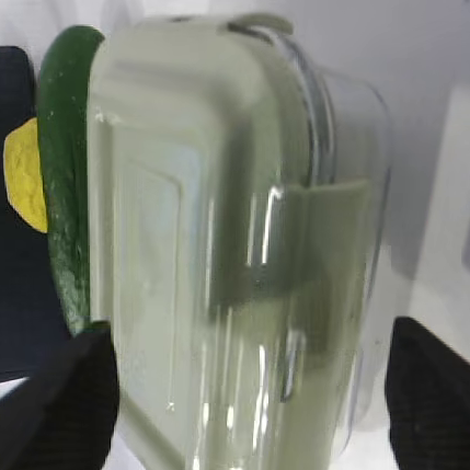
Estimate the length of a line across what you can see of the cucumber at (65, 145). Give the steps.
True span ≈ 13.7 cm
Opposite edges: (58, 295), (72, 26)
Span in the image = sqrt((72 - 58)^2 + (295 - 26)^2) = 269 px
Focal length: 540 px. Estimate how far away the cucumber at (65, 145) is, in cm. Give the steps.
Distance = focal length * true span / span in the image = 540 * 13.7 / 269 = 27.5 cm
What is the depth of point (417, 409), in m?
0.098
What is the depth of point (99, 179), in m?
0.170
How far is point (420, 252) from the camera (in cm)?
15.3
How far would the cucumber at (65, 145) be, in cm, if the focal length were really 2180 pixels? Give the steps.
Distance = focal length * true span / span in the image = 2180 * 13.7 / 269 = 111.0 cm
